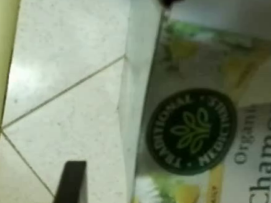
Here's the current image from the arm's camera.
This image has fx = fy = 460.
is the surface at (267, 1) more distant from the lens than the surface at (156, 132)
Reply YES or NO. NO
Is the surface at (267, 45) nearer to the point the photo was taken from than the surface at (212, 116)? Reply YES or NO. YES
What's the range from the camera to the box near (225, 146) (centimetres)? No need to be exact. approximately 15 centimetres
Looking at this photo, what's the depth of the surface at (159, 76) (centimetres)? No need to be exact. approximately 14 centimetres
how far away is the surface at (121, 61) from the camera in this shot
Measure in centimetres. No need to be exact. approximately 25 centimetres
